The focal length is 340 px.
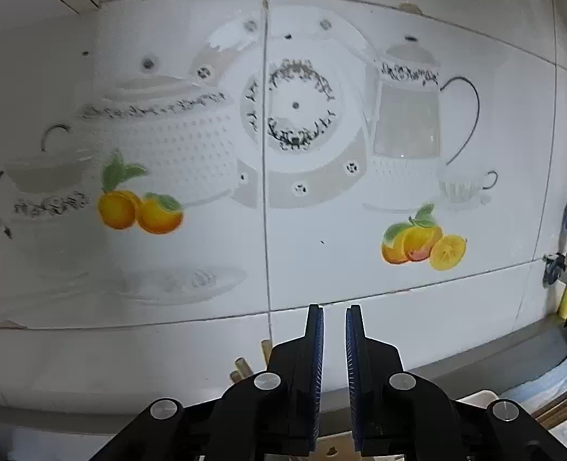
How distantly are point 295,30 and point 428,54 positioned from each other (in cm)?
11.3

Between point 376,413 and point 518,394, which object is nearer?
point 376,413

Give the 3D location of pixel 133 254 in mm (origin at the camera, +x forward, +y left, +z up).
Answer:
(236, 114, -18)

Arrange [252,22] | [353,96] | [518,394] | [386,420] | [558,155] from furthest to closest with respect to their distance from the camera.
[518,394], [558,155], [353,96], [252,22], [386,420]

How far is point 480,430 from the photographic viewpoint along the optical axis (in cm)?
5.9

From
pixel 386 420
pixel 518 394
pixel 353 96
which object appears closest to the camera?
pixel 386 420

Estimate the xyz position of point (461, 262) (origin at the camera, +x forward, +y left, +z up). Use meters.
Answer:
(0.307, -0.180, -0.034)

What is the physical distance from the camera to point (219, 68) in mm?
208

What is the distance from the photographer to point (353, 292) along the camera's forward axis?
0.287 m

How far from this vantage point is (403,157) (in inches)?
10.08

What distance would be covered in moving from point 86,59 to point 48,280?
0.170 meters

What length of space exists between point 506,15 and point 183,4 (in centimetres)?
29.8

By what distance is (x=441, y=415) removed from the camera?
61mm

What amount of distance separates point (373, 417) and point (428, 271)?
25.9 cm

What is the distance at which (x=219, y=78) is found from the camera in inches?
8.27

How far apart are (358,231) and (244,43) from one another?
17.0 centimetres

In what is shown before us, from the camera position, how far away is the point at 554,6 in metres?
0.231

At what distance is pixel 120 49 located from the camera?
0.188 metres

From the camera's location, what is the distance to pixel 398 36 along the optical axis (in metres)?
0.222

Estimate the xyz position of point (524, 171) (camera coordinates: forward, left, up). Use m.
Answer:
(0.290, -0.257, 0.065)

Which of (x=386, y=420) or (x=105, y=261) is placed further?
(x=105, y=261)

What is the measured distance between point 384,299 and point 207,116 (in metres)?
0.219

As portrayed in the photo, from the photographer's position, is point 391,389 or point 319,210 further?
point 319,210
